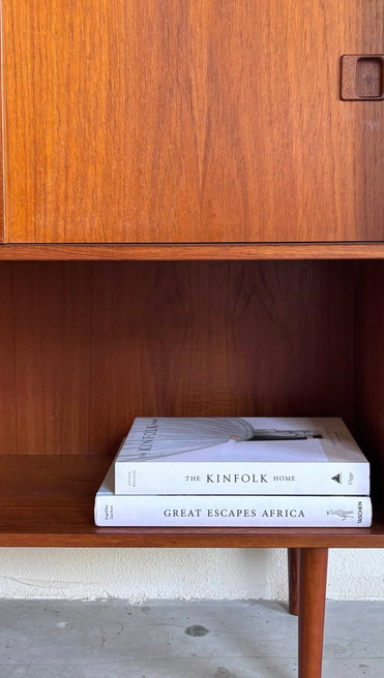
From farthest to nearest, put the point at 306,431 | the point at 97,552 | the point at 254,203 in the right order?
the point at 97,552 > the point at 306,431 > the point at 254,203

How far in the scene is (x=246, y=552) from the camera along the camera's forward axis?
1.40m

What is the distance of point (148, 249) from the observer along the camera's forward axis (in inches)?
37.6

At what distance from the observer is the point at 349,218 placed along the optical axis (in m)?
0.96

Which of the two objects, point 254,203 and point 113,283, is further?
point 113,283

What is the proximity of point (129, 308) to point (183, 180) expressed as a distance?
14.9 inches

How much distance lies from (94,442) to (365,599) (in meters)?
0.54

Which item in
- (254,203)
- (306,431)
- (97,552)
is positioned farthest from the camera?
(97,552)

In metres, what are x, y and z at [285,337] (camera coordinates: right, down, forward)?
(0.15, 0.00, 1.29)

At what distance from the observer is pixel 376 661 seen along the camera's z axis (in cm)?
122

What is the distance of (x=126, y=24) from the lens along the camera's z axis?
36.8 inches

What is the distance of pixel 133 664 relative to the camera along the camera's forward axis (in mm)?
1222

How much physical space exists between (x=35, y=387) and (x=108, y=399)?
0.12 meters

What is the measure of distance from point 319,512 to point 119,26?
25.6 inches

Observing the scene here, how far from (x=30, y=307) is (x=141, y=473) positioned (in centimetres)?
40

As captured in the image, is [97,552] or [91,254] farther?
[97,552]

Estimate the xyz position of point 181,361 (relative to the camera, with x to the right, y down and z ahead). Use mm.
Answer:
(-17, 35, 1303)

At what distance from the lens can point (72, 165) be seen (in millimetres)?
960

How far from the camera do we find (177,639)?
4.23 feet

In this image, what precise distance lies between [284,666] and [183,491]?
1.22 feet

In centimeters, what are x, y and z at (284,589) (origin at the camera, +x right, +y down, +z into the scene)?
(16, 43, 141)

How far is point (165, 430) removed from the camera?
3.90 feet
